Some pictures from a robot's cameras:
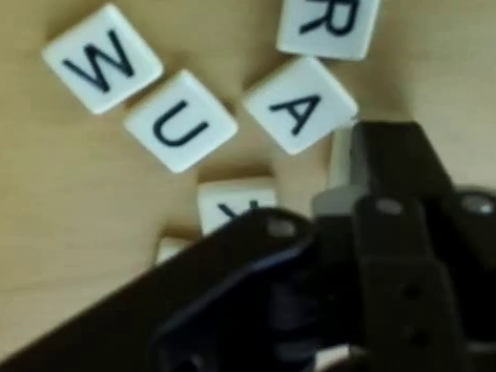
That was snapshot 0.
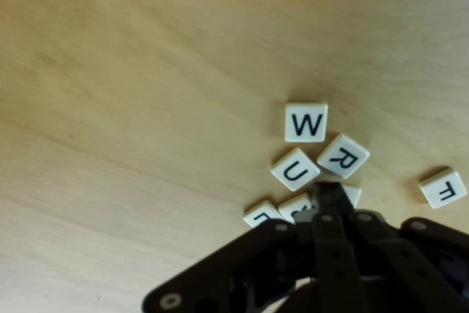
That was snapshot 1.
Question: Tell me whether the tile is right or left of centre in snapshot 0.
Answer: Left.

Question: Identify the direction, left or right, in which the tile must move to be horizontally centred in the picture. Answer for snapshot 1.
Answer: Left.

